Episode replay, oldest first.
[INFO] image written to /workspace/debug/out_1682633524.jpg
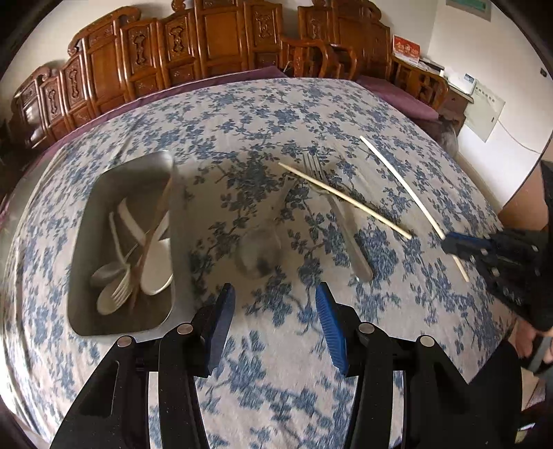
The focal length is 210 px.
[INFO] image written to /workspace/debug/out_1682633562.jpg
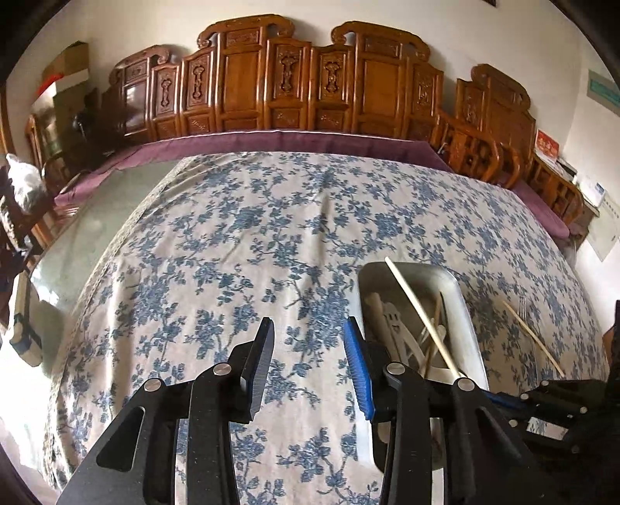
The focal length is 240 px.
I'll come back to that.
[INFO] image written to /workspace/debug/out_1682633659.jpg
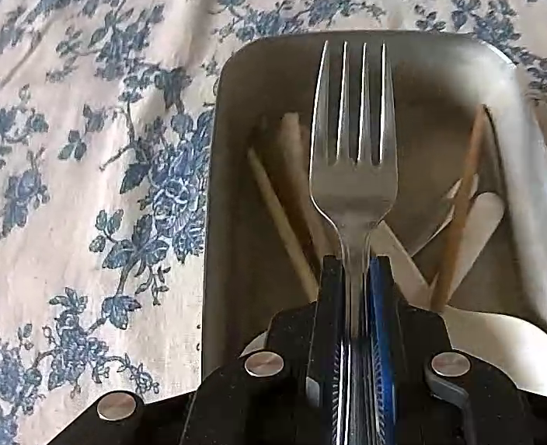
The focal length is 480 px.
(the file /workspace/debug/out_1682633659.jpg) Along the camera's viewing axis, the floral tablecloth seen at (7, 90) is 26 cm out.
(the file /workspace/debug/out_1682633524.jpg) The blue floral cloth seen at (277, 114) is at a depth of 37 cm.
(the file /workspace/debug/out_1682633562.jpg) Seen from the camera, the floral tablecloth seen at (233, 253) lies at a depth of 32 cm.
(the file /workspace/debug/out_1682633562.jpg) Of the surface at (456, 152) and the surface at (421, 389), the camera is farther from the surface at (456, 152).
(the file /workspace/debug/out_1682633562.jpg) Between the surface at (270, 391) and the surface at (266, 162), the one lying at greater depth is the surface at (266, 162).
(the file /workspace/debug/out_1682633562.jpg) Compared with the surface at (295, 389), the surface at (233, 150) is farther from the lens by 66 cm.
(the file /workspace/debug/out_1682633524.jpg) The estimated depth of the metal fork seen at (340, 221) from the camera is 23 cm.
